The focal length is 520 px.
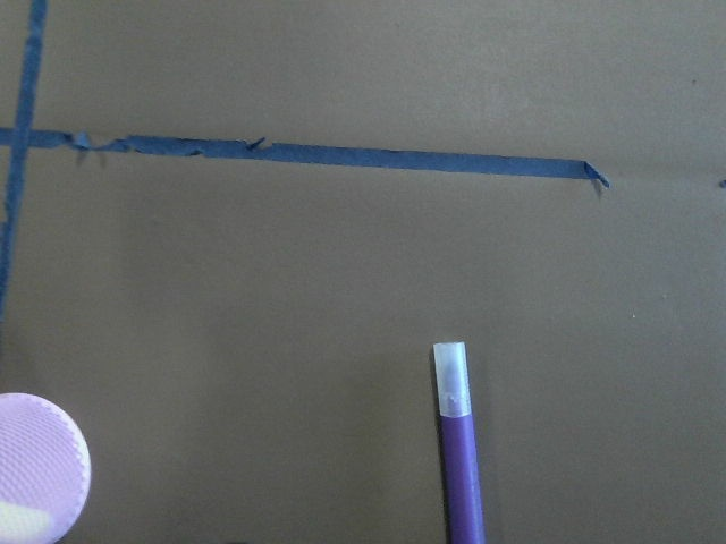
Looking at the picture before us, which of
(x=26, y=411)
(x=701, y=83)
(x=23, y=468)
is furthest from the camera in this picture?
(x=701, y=83)

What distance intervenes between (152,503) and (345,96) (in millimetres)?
236

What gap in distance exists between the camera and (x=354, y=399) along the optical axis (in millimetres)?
272

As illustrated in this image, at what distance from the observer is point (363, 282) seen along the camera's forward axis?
0.276m

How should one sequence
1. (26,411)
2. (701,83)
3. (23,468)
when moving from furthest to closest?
(701,83) → (26,411) → (23,468)

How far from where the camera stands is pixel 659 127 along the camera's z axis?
0.916ft

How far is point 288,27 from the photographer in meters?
0.289

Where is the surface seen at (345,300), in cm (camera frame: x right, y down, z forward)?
(-1.0, 1.6, 27.6)

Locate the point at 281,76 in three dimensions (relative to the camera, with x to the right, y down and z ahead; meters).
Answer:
(-0.045, -0.106, 0.286)

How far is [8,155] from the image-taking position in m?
0.286

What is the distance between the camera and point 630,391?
0.882ft

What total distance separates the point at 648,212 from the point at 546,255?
5.9 centimetres

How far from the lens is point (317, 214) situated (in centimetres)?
28.0

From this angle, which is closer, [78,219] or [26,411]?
[26,411]

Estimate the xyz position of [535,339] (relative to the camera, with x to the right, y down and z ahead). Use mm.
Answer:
(89, 36, 272)

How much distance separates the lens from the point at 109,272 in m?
0.280

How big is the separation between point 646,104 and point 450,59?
0.351 feet

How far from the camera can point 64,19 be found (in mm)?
292

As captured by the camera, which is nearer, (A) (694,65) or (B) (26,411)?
(B) (26,411)

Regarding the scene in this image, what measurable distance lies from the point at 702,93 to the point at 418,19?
0.519 feet

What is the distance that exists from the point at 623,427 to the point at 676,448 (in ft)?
0.094

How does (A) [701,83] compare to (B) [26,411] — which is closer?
(B) [26,411]

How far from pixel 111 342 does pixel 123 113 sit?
0.408 feet
